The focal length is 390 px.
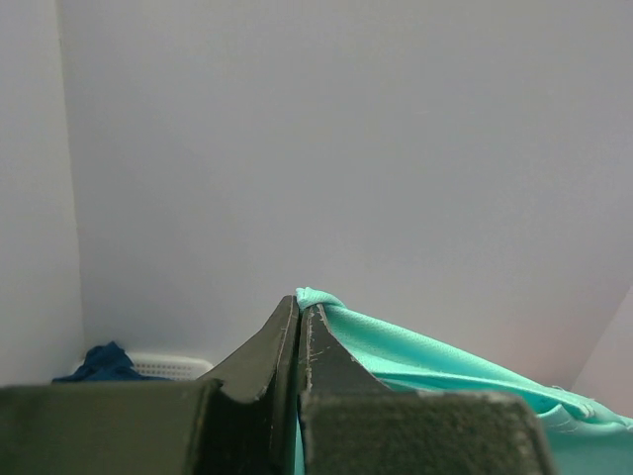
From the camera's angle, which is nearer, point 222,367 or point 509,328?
point 222,367

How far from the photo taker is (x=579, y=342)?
962 mm

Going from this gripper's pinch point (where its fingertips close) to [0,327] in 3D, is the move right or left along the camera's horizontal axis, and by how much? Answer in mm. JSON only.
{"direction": "left", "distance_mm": 406}

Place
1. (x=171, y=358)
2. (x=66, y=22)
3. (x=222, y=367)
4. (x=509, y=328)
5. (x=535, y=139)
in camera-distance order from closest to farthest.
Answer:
1. (x=222, y=367)
2. (x=66, y=22)
3. (x=535, y=139)
4. (x=171, y=358)
5. (x=509, y=328)

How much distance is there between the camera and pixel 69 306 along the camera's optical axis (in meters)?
0.684

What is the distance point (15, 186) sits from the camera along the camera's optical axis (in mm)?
486

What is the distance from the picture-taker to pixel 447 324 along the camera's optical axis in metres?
0.874

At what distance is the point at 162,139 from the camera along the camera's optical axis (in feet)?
2.029

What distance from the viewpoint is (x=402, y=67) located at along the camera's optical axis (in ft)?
2.020

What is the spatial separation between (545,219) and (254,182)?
0.588 meters

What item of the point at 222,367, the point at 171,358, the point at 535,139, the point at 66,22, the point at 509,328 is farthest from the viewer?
the point at 509,328

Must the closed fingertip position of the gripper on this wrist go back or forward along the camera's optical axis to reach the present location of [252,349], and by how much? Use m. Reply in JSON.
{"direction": "back", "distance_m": 0.056}

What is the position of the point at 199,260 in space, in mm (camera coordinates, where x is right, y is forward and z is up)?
(-232, 723, -38)

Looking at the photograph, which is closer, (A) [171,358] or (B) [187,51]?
(B) [187,51]

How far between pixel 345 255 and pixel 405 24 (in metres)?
0.409

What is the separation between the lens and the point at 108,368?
2.419 ft

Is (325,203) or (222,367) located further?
(325,203)

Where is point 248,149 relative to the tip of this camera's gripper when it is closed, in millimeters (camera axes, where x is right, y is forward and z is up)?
(-116, 496, 176)

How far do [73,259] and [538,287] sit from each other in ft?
3.113

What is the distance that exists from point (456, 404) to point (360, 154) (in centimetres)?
66.2

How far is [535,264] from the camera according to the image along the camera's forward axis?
2.731 ft

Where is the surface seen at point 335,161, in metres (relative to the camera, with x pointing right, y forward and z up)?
(0.022, 0.672, 0.137)

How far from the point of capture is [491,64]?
63.1cm

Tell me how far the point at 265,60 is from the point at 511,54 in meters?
0.403

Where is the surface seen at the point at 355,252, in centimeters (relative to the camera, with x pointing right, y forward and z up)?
(6.4, 75.9, -2.4)

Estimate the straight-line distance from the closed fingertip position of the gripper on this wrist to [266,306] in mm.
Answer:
658

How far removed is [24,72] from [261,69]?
307 mm
